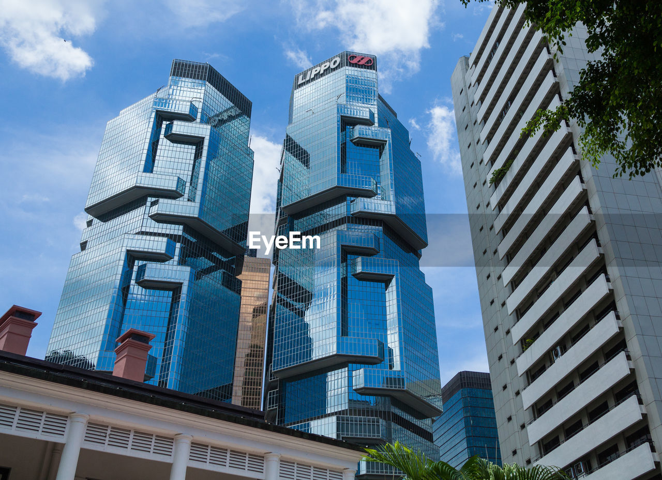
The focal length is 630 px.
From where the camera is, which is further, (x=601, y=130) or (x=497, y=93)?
(x=497, y=93)

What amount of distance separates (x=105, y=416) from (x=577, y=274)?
40.1 meters

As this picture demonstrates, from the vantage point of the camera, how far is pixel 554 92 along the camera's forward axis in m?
59.4

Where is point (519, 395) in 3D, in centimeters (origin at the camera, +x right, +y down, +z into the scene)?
(1718, 1414, 5759)

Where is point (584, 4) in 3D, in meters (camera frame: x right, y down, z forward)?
(7.83, -7.27, 19.53)

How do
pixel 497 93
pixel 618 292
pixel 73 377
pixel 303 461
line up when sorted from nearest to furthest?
pixel 73 377 < pixel 303 461 < pixel 618 292 < pixel 497 93

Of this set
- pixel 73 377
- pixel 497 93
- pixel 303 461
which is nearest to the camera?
pixel 73 377

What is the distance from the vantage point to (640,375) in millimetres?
42000

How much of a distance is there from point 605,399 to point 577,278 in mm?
9468

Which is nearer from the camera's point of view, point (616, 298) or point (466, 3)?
point (466, 3)

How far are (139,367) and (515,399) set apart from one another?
3760 cm

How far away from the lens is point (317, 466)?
23.6 metres

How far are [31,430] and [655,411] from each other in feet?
120

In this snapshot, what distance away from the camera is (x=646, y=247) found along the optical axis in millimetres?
47594

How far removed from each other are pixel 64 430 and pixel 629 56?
813 inches

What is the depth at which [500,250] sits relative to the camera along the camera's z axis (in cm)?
6400

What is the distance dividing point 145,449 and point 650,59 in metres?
19.8

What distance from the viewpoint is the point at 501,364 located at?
61.5m

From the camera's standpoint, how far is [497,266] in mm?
64938

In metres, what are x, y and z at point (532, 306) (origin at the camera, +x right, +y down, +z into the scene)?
(17.90, 5.91, 56.00)

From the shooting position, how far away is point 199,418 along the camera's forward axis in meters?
21.5

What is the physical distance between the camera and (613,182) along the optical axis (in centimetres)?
5088

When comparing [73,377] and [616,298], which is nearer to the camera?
[73,377]
